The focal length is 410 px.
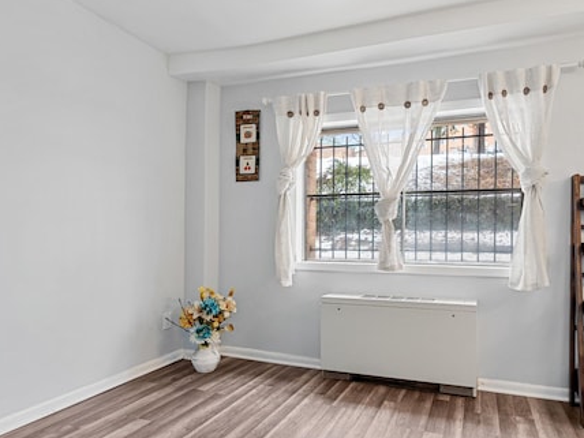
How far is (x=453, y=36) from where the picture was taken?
2712 millimetres

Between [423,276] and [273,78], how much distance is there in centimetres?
217

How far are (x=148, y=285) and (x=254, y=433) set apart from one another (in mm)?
1686

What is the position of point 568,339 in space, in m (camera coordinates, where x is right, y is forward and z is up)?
(1.91, 2.55, -0.83)

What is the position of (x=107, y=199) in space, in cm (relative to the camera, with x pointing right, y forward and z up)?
(-134, 321, 13)

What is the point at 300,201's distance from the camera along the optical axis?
3711 mm

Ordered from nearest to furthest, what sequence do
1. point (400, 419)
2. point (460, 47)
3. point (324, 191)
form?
1. point (400, 419)
2. point (460, 47)
3. point (324, 191)

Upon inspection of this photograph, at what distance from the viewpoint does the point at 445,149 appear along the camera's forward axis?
319 centimetres

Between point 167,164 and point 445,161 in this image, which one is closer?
point 445,161

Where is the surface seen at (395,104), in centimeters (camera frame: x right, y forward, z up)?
(81, 314, 89)

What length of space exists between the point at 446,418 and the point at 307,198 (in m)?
2.13

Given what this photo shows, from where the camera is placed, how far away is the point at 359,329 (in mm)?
3044

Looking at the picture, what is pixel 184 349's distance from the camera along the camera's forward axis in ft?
12.7

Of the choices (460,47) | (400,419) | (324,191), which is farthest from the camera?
(324,191)

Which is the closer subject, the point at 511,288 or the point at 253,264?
the point at 511,288

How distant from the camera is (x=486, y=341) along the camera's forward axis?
2807 mm

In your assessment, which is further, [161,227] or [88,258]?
[161,227]

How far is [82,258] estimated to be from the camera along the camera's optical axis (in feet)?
9.90

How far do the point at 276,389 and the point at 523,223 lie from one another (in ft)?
7.05

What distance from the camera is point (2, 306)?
2544mm

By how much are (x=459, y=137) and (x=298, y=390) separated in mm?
2318

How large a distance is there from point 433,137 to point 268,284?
1909 mm

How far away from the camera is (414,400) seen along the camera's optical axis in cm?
269
